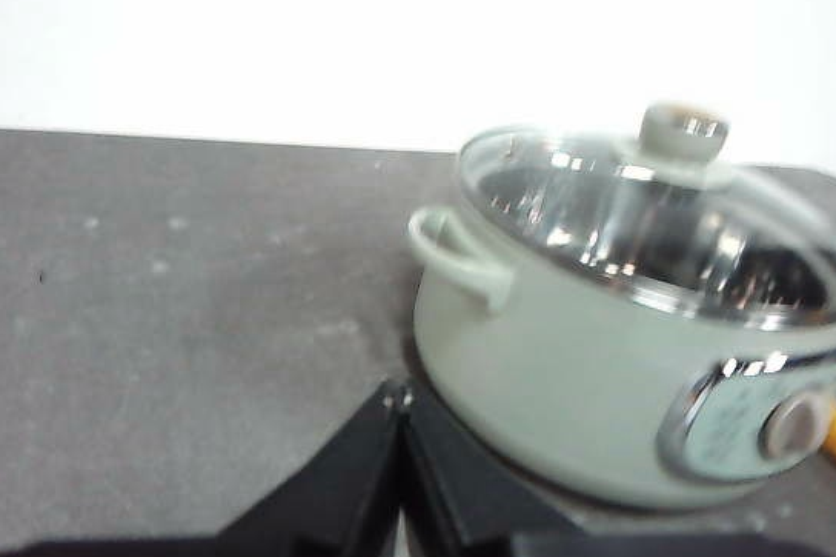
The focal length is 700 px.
Ignoring how they appear in the image, which is bigger: the pot at (638,313) or the knob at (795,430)? Return JSON. -> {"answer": "pot"}
Using the pot at (638,313) as the anchor, say whether the knob is right or left of it in the image. Return JSON. -> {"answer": "right"}
Using the knob as the origin, is the pot at (638,313) up or down along the image's vertical axis? Return JSON. -> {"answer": "up"}
